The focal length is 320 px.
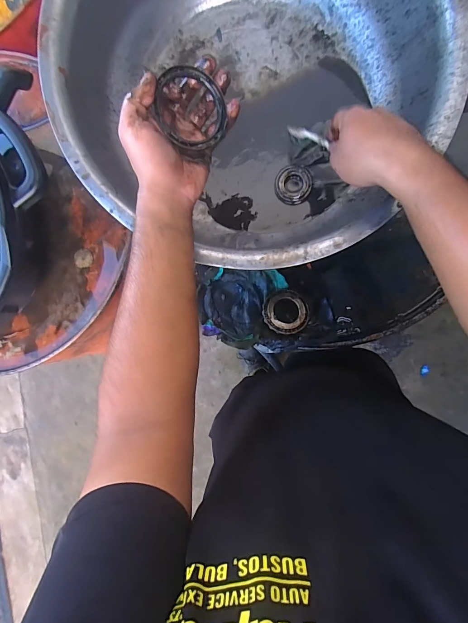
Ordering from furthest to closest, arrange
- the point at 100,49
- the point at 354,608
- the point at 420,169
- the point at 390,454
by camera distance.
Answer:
the point at 100,49, the point at 420,169, the point at 390,454, the point at 354,608

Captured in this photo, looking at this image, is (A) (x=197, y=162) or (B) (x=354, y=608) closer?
(B) (x=354, y=608)

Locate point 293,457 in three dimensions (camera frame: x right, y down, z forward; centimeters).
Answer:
(5.0, 12.2, 27.1)

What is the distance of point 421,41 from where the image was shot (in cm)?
42.8

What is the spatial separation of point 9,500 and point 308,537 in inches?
73.70

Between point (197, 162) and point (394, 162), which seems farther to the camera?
point (197, 162)

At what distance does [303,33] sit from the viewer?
20.67 inches

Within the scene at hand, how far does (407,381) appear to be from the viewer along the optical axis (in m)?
1.331

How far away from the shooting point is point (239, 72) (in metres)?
0.536

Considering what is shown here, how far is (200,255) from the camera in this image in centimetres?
40.4

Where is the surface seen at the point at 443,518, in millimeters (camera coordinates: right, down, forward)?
(122, 121, 189)

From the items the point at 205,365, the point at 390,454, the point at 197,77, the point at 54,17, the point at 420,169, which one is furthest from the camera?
the point at 205,365

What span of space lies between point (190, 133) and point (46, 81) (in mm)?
211

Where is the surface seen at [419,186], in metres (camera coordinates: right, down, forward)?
(0.167, -0.112, 0.291)

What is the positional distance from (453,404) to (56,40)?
150.4 centimetres

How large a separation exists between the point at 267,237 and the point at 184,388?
0.295 m

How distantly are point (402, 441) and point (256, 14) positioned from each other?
65.6cm

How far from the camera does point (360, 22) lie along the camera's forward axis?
49.4cm

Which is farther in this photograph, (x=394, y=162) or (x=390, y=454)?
(x=394, y=162)

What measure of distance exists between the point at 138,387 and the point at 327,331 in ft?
1.045

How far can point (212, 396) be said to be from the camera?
1.440 metres

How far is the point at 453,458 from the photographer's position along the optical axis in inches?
9.37

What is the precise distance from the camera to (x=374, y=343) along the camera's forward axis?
1.351m
